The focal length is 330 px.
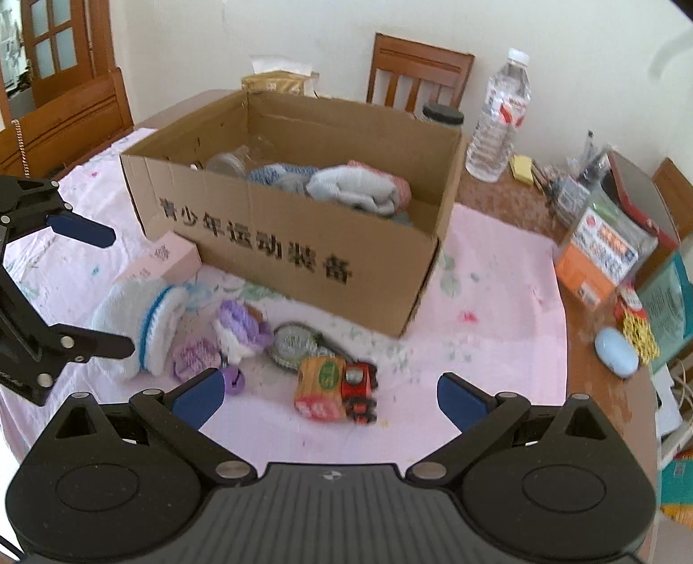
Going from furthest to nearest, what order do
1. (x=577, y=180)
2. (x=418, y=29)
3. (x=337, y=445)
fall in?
(x=418, y=29), (x=577, y=180), (x=337, y=445)

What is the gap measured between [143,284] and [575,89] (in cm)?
142.4

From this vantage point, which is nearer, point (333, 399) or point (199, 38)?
point (333, 399)

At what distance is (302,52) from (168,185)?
4.291 ft

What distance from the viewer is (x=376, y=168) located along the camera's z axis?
398mm

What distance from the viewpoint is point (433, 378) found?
24.2 centimetres

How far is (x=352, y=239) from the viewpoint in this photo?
210 mm

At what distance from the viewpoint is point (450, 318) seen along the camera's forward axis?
0.283 metres

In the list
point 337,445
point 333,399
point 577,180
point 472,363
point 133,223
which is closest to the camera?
point 333,399

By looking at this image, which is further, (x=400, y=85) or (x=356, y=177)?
(x=400, y=85)

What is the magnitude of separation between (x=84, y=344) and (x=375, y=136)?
0.359 metres

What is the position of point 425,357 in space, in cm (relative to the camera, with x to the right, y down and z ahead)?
(6.3, 5.9, 25.3)

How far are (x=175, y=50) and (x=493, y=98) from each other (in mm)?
1742

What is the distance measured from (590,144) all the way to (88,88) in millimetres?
961

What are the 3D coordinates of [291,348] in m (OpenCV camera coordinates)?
(-0.040, 0.049, 0.236)

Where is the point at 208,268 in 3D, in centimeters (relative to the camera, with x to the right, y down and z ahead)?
(-13.0, -1.4, 29.4)

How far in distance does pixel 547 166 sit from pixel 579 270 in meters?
0.389

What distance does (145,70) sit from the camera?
1.415 meters

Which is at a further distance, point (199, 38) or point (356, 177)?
point (199, 38)

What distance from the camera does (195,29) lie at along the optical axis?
1.181 m

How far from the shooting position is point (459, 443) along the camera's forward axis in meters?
0.066

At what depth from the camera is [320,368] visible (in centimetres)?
19.2

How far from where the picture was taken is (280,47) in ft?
3.883
